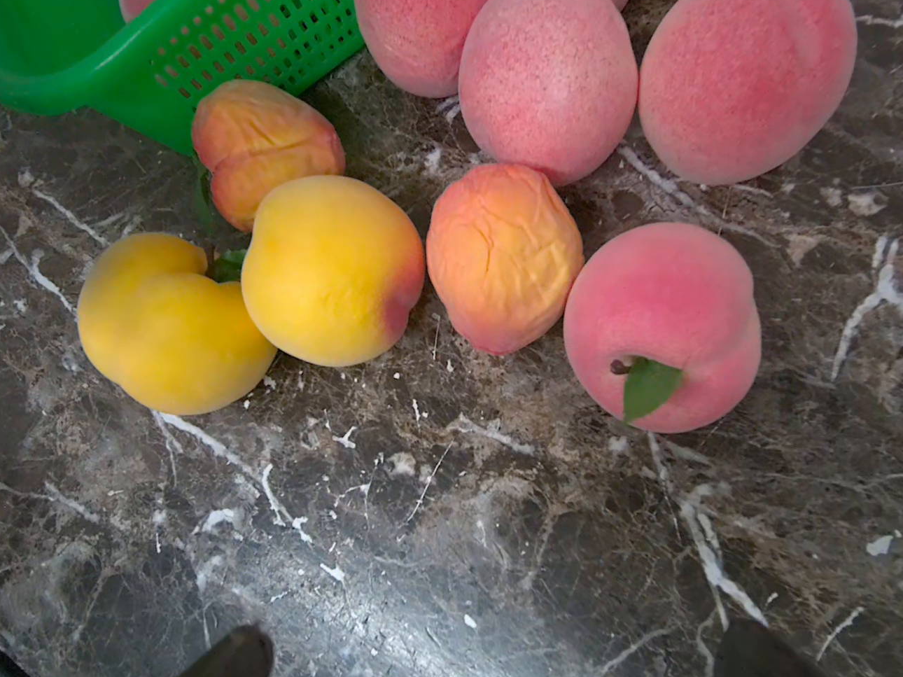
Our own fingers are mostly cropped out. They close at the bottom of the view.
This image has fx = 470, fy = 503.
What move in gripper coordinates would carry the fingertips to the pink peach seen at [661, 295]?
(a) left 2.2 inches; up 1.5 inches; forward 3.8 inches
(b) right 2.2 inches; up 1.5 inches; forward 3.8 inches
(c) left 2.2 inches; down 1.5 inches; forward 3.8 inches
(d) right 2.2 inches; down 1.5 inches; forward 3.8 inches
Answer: (b) right 2.2 inches; up 1.5 inches; forward 3.8 inches
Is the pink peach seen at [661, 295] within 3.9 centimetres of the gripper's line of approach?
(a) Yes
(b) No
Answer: (b) No
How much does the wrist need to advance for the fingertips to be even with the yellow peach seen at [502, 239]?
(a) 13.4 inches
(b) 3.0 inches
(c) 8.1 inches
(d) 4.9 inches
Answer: (d) 4.9 inches
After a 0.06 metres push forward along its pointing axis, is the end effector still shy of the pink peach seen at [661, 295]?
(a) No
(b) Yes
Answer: (b) Yes
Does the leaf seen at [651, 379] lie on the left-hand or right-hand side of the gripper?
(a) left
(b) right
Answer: (b) right
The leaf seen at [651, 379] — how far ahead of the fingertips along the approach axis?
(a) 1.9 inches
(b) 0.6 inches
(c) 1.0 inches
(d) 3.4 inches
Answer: (d) 3.4 inches
